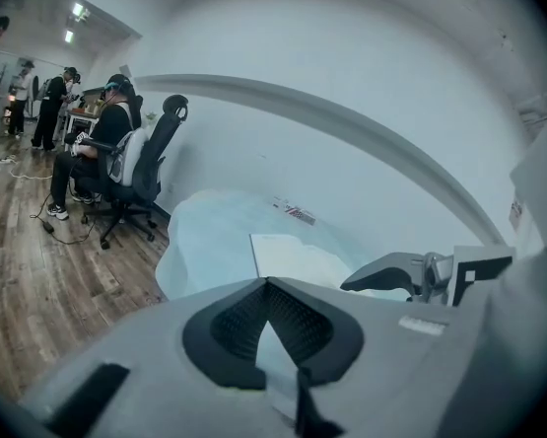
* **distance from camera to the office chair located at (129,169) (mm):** 694
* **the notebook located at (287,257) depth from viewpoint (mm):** 317
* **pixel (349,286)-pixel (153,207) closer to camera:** pixel (349,286)
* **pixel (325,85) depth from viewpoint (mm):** 730
